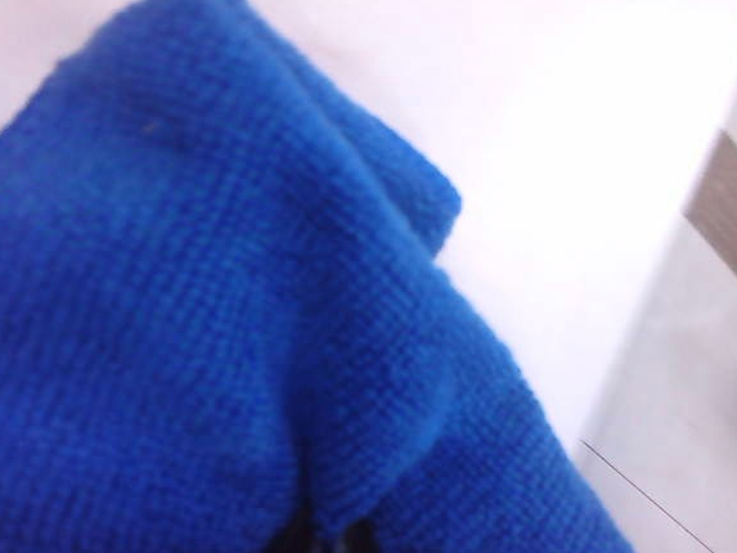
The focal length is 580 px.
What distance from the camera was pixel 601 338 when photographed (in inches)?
5.73

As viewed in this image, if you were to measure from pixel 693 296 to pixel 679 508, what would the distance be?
45.9cm

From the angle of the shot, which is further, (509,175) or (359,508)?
(509,175)

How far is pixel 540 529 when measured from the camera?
86mm

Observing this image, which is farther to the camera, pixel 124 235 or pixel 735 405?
pixel 735 405

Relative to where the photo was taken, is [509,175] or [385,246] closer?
[385,246]

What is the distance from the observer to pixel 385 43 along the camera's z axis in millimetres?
127

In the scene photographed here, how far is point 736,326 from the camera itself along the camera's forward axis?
1.356 metres

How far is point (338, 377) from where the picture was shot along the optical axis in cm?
8.1

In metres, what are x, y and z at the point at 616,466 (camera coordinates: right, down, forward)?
(0.489, 0.374, 1.141)

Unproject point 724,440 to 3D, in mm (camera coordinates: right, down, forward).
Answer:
(801, 369, 1293)

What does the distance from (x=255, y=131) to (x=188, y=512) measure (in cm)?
5.1

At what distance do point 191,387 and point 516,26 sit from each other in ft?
0.387

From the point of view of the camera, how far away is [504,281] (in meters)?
0.134

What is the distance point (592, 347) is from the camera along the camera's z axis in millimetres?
144

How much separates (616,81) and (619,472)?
1.160 metres

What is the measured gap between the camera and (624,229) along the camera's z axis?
15.4 centimetres

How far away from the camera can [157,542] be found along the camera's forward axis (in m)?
0.078

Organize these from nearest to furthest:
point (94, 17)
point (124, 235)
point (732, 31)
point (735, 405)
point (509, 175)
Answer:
1. point (124, 235)
2. point (94, 17)
3. point (509, 175)
4. point (732, 31)
5. point (735, 405)

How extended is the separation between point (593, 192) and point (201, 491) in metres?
0.119

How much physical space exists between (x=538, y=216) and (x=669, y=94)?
67mm

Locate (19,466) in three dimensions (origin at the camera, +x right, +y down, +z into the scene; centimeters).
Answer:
(-4.3, 2.3, 7.4)

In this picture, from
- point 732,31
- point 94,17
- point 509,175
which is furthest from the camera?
point 732,31
